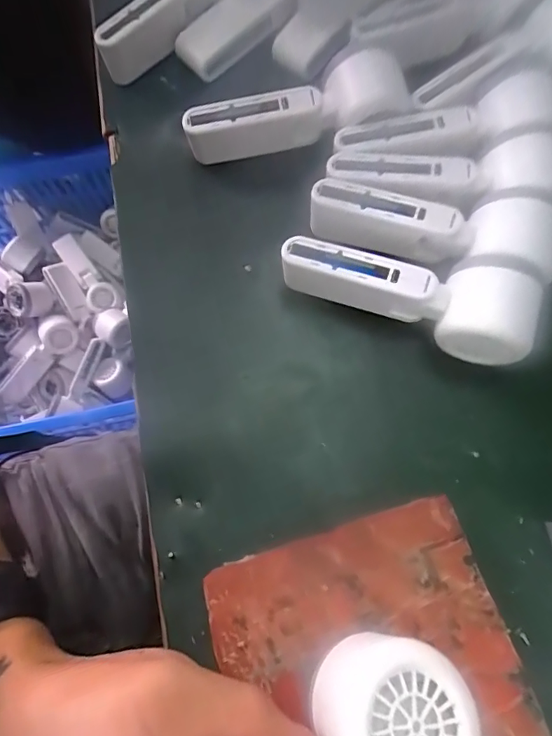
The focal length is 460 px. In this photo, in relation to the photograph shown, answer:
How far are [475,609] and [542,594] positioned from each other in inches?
2.65

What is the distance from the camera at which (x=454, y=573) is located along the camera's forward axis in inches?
9.64

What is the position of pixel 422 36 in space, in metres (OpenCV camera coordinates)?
(0.115, -0.260, 0.360)

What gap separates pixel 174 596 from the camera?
0.277m

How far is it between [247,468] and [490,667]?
169 millimetres

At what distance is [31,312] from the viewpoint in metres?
0.758

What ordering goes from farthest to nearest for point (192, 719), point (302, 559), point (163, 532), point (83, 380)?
1. point (83, 380)
2. point (163, 532)
3. point (302, 559)
4. point (192, 719)

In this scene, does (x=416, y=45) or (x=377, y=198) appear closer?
(x=377, y=198)

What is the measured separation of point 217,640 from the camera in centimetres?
23.6

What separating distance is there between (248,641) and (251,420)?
0.131 m

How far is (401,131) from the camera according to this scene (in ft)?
1.062

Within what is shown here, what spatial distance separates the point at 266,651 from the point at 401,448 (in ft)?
0.477

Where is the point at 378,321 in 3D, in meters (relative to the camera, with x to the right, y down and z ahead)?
(0.073, -0.033, 0.327)

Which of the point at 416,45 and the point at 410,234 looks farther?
the point at 416,45

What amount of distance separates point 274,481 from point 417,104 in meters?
0.284

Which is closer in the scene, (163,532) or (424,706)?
(424,706)

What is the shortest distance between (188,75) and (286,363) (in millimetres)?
250

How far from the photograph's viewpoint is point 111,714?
16.7 cm

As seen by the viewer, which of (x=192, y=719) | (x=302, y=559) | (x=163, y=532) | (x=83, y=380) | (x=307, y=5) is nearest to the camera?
(x=192, y=719)

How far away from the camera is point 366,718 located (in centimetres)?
17.6

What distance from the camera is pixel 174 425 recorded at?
31.8cm

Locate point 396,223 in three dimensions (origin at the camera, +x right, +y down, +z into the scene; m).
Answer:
(0.081, -0.096, 0.306)

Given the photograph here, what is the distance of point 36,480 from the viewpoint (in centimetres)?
43.4
